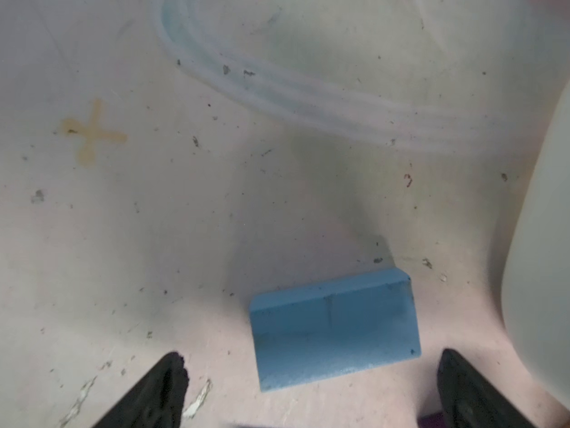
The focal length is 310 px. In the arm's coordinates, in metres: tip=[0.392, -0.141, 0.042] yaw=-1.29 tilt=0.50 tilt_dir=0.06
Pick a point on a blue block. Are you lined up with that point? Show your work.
Blue block: pixel (336, 327)
Spot straight below the gripper: (305, 331)
Error right in the image ≈ 0.011 m
Error up in the image ≈ 0.001 m
Image right, in the arm's axes = (cos(yaw), sin(yaw)) = (cos(-1.29), sin(-1.29)) = (0.277, -0.961)
Image up, in the arm's axes = (-sin(yaw), cos(yaw)) = (0.961, 0.277)
Move = error right * image right + error up * image up = 0.011 * (0.277, -0.961) + 0.001 * (0.961, 0.277) = (0.004, -0.010) m
Goal = tip + move = (0.392, -0.141) + (0.004, -0.010) = (0.396, -0.151) m
Distance to move = sqrt(0.004^2 + (-0.010)^2) = 0.011 m
Lined up (within 0.02 m)? 0.011 < 0.02, so yes
